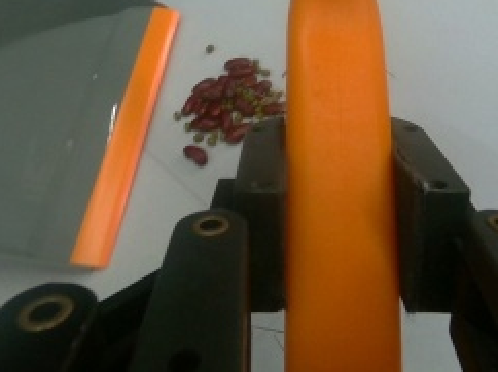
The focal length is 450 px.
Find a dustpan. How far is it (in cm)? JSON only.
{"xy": [9, 83], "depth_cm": 28.4}
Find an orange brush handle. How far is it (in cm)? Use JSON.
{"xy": [342, 266], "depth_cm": 8.2}
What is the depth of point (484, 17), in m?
0.286
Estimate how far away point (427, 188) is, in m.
0.076
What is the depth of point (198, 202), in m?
0.229
